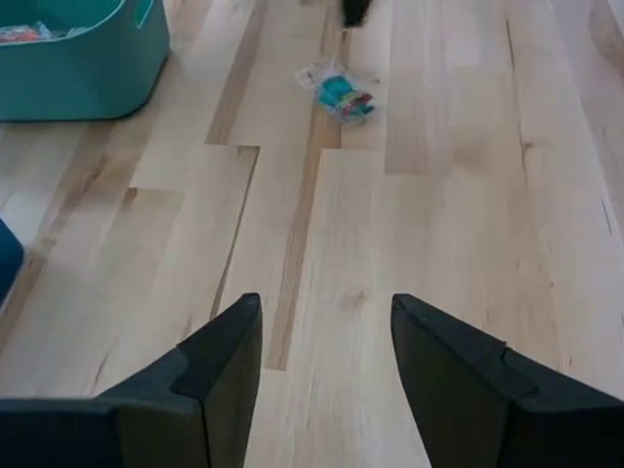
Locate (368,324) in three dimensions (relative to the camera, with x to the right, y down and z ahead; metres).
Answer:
(0.029, 0.048, 0.224)

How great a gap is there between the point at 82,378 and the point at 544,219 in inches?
10.81

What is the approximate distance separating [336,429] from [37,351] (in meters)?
0.170

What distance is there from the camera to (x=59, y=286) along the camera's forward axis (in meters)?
0.247

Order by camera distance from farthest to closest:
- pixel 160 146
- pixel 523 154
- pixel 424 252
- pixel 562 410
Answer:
pixel 160 146
pixel 523 154
pixel 424 252
pixel 562 410

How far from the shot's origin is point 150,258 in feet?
0.836

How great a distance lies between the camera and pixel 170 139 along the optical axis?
1.018ft

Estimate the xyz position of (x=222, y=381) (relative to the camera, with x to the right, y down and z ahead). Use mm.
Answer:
(-15, 24, 67)

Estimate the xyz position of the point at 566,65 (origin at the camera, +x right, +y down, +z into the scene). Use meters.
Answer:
(0.190, -0.126, 0.325)

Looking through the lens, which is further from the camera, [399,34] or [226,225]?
[399,34]

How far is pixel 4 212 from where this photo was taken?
0.281m

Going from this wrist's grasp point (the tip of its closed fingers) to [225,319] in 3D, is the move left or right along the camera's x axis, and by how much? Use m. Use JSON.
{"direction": "left", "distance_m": 0.022}

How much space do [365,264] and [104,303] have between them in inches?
6.07

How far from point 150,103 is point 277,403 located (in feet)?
0.840

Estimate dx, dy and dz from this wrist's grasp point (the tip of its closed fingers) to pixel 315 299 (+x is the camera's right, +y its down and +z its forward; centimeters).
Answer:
(-0.3, 1.6, 12.4)

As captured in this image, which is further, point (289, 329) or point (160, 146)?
point (160, 146)

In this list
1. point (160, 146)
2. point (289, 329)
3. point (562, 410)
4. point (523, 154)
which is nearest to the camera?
point (562, 410)

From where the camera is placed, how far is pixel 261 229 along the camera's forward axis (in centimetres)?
26.1

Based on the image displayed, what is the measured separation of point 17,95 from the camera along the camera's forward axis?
29.7 centimetres

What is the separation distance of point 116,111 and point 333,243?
202 millimetres

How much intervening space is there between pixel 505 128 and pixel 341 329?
0.184 m

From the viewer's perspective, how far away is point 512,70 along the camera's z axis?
326 mm

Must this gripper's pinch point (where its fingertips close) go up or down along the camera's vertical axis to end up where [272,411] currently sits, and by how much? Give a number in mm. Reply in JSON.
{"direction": "down", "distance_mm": 66}

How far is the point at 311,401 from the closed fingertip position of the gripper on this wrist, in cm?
11.3

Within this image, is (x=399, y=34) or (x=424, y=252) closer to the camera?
(x=424, y=252)

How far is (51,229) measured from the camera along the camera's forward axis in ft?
0.890

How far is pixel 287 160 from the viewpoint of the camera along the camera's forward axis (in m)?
0.291
